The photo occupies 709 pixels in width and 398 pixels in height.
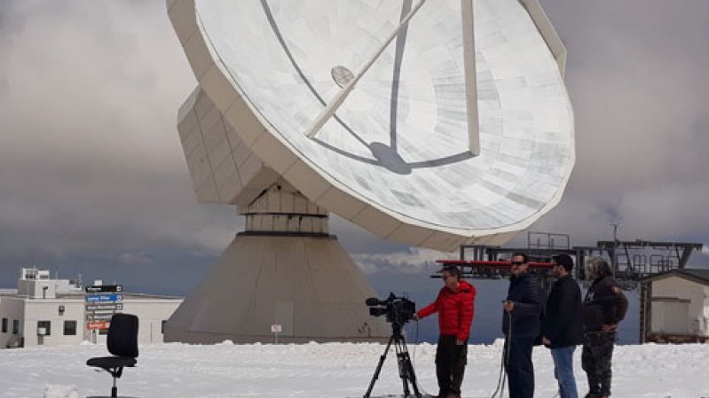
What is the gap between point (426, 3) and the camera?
27084mm

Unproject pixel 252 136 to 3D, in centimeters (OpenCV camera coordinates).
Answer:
(-209, -127, 1961)

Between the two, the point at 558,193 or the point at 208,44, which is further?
the point at 558,193

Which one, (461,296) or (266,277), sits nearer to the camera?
(461,296)

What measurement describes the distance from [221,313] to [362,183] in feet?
31.3

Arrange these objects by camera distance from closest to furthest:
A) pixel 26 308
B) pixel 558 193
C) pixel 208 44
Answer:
pixel 208 44 → pixel 558 193 → pixel 26 308

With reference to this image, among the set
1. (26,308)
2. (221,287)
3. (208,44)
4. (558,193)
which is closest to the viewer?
(208,44)

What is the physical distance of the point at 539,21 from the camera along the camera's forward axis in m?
29.4

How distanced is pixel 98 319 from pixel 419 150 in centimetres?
3537

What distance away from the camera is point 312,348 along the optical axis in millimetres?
23235

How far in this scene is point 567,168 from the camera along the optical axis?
84.8ft

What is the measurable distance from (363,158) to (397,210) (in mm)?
1928

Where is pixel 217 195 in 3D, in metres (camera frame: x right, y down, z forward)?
(-4.12, -0.11, 28.79)

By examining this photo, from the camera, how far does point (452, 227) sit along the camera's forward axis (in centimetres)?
2157

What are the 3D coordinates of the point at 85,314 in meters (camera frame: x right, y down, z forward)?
(-15.57, 6.70, 54.49)

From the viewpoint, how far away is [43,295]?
54146 millimetres

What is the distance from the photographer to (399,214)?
20810 mm

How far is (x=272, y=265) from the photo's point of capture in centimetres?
2907

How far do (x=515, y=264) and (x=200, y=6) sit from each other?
10.7 m

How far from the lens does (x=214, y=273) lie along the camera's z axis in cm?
2983

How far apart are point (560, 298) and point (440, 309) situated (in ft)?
7.48

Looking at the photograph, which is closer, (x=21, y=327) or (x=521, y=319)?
(x=521, y=319)

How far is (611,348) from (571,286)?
110 cm
